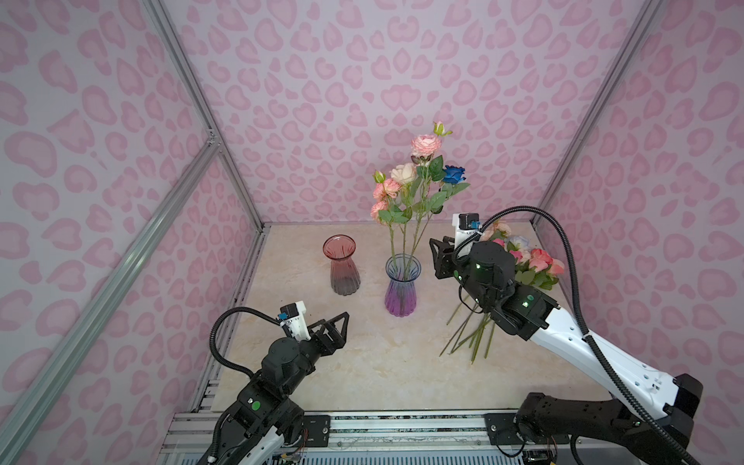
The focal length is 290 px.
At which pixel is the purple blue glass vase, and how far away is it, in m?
(403, 270), 0.869 m
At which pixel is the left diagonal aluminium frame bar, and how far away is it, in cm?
(186, 184), 78.6 cm
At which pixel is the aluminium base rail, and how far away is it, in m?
(176, 431), 0.772 m
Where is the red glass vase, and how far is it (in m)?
(345, 279), 0.939 m
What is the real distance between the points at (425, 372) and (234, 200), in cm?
91.1
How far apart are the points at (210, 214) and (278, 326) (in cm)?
55.2
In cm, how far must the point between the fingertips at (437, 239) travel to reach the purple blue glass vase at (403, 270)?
20.8
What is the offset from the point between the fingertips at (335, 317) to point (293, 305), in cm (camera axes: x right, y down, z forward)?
-8.3, -4.8, -8.4
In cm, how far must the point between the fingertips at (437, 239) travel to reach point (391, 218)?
13.9
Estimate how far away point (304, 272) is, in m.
1.08
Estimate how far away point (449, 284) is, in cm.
104.4
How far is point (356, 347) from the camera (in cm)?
89.5
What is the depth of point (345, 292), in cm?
98.9
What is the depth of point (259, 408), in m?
0.53
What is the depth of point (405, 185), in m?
0.78
